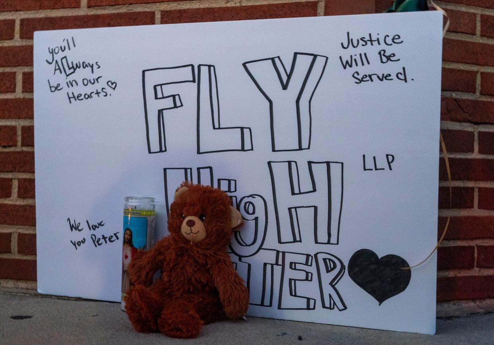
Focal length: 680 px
The camera depth at the red brick at pixel (85, 22) is 4.5 ft.
The actual distance between the white poster board sign at pixel (256, 145) and the candle label at pixel (135, 240) is close to 0.9 ft.
The range from the camera to the brown teddy bear at pixel (187, 268) is 3.9 ft.
The camera depth at the small drawn heart at pixel (379, 273) is 4.0 ft.
Taking depth into account, the small drawn heart at pixel (379, 273) and the brown teddy bear at pixel (187, 268) are 1.1 ft apart.
A string stretched from the red brick at pixel (85, 22) to pixel (185, 149) would measure 1.2 ft.
